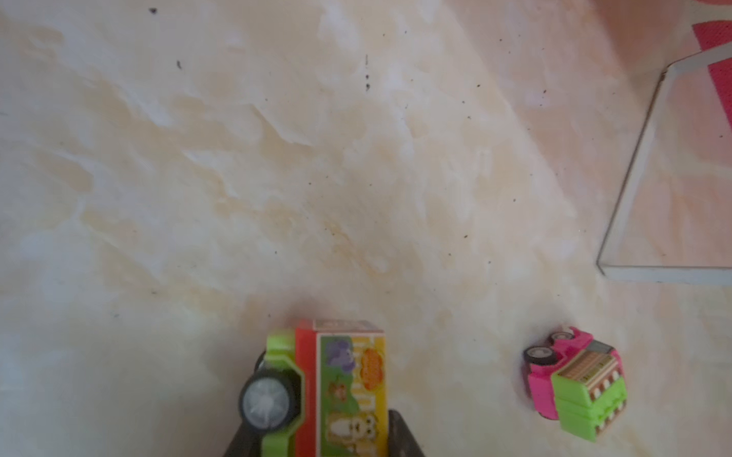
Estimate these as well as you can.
What's farther from the viewpoint: the green toy truck near (319, 403) or the surface at (665, 438)? Format: JSON
Answer: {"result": "surface at (665, 438)"}
Camera-to-surface at (571, 373) range in m? Format: JSON
Answer: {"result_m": 0.166}
Please report the distance between the lens and the surface at (593, 213). [m] Format: JSON
Answer: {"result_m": 0.240}
